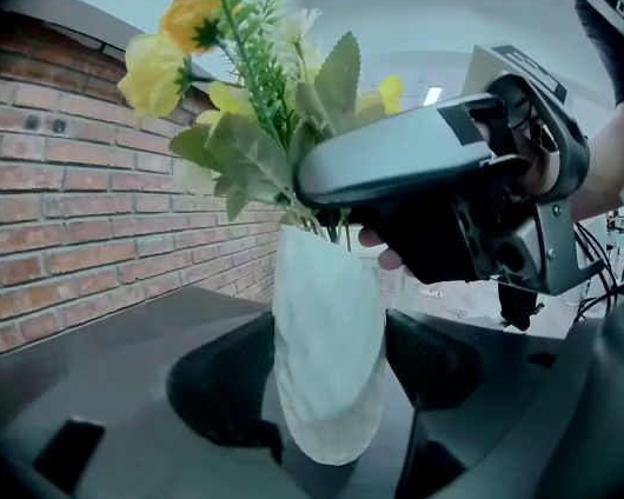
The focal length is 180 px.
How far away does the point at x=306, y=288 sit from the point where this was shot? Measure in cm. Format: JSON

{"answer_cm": 8.0}

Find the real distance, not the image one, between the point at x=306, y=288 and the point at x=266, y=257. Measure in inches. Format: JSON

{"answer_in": 36.0}

